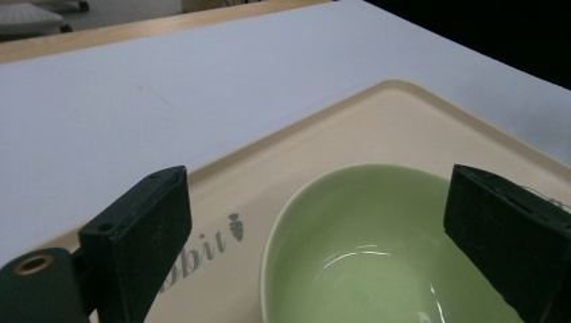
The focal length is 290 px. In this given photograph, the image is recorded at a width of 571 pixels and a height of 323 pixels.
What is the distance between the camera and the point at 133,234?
0.207 ft

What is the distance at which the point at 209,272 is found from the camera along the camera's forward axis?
0.537ft

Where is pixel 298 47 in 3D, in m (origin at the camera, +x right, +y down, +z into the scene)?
(0.016, -0.147, 0.375)

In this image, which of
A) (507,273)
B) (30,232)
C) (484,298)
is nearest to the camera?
(507,273)

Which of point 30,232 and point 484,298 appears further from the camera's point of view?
point 30,232

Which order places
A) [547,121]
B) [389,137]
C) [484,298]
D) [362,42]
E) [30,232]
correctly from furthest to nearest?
[362,42], [547,121], [389,137], [30,232], [484,298]

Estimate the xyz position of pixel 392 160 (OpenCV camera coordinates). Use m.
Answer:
(0.090, -0.001, 0.247)

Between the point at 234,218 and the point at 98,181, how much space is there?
3.88 inches

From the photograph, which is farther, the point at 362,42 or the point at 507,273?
the point at 362,42

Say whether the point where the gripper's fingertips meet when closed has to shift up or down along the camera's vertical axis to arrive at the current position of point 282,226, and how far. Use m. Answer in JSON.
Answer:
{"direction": "down", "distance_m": 0.019}

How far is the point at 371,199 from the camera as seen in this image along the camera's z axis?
157 millimetres

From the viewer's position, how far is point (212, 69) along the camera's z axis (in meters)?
0.315

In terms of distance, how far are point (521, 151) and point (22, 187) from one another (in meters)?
0.398

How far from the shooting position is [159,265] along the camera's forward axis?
0.074 metres

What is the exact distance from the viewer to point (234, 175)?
0.214 metres

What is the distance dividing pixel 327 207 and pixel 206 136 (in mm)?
134

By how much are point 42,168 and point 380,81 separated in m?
0.307

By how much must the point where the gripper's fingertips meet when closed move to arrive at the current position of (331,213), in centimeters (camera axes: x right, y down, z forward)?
(1.5, 2.0, 4.0)

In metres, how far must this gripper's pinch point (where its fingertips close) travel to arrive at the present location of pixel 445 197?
0.078

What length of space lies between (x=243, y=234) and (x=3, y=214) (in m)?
0.144

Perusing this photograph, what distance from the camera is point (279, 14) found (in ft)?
1.461

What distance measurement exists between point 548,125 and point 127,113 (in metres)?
0.428

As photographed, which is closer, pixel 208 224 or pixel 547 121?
pixel 208 224

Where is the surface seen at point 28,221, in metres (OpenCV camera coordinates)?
(-0.153, 0.036, 0.173)

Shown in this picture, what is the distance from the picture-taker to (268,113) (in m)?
0.273

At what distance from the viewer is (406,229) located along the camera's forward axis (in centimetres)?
16.1

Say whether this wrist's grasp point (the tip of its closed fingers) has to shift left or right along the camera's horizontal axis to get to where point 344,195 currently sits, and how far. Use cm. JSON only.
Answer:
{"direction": "right", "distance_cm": 2.1}
